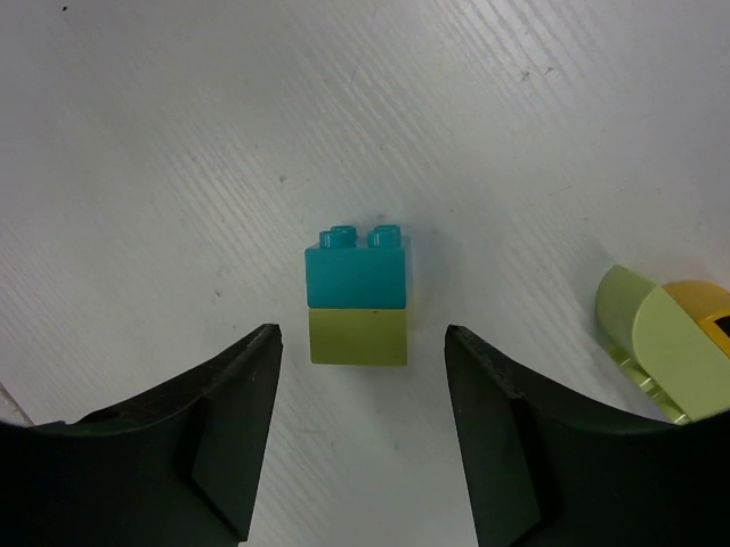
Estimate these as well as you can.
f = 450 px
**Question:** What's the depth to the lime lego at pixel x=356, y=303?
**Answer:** approx. 0.141 m

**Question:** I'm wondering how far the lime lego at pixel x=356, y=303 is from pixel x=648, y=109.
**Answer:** approx. 0.113 m

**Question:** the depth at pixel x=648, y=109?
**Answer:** approx. 0.143 m

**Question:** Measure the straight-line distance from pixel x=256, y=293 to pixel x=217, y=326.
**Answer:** approx. 0.023 m

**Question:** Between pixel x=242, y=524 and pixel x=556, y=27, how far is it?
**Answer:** approx. 0.170 m

